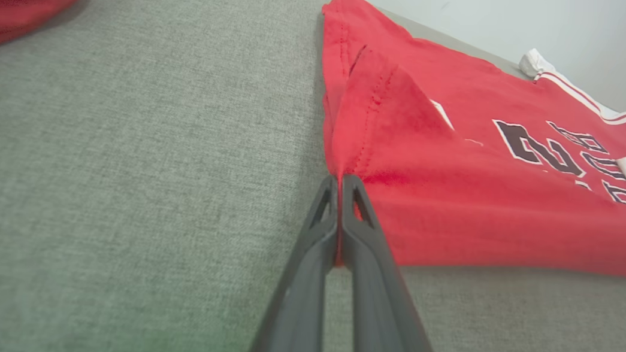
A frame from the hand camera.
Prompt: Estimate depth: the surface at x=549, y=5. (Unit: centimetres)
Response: 47.3

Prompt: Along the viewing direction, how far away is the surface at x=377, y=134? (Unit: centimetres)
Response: 14.0

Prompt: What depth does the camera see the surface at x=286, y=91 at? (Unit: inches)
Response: 6.6

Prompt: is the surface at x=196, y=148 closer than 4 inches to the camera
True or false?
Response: False.

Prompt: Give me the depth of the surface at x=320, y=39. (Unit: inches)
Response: 8.6

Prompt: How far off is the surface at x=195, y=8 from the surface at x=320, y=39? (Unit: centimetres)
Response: 8.7

